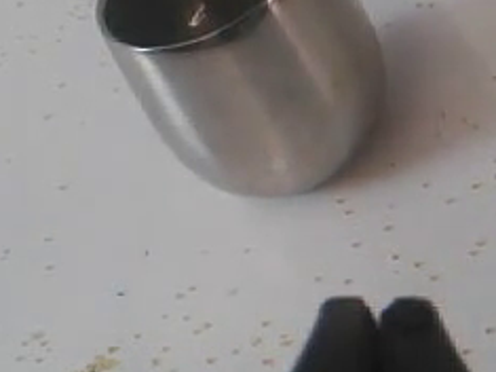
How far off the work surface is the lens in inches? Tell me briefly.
It's 9.0 inches up.
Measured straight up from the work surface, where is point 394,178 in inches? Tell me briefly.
It's 0.0 inches up.
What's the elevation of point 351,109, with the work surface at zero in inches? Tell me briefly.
It's 1.0 inches up.
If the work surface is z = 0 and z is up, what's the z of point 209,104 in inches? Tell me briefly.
It's 2.2 inches up.
